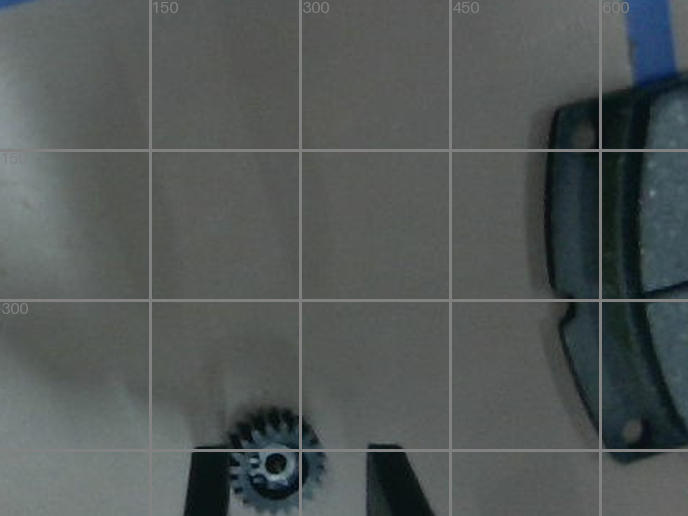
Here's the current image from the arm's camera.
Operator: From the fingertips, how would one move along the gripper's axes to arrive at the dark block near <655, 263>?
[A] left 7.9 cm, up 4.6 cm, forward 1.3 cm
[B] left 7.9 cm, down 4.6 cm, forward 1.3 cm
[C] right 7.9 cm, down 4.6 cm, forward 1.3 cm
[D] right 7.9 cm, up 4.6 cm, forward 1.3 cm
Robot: [D] right 7.9 cm, up 4.6 cm, forward 1.3 cm
